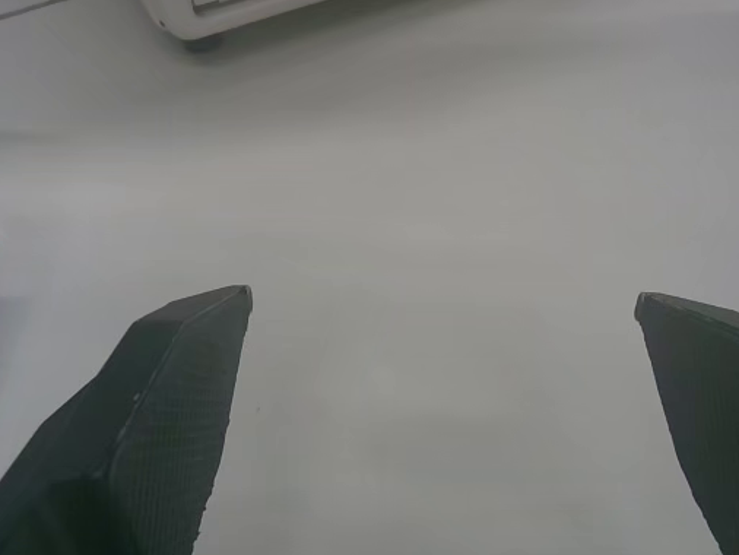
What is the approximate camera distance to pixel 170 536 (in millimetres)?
69

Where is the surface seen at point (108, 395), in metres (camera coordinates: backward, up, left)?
(-0.065, -0.013, 0.029)

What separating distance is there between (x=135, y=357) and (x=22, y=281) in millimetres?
131

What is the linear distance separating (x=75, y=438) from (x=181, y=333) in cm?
1.8

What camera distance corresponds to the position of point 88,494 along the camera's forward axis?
0.058 m

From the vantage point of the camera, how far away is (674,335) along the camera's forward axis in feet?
0.283

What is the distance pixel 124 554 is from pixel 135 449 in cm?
1.1

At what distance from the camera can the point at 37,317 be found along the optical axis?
0.168m

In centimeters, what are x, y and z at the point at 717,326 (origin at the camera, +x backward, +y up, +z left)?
(-7.5, -0.7, -4.8)

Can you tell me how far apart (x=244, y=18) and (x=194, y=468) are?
19.9 centimetres

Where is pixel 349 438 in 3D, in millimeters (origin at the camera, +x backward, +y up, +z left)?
(-131, -36, 4)

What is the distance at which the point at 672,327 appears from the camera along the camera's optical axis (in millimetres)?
87

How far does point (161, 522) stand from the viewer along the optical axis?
6.7 centimetres

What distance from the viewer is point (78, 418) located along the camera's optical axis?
0.063 meters

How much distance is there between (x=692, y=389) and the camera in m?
0.079

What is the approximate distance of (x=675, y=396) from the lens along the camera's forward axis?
8.5 cm
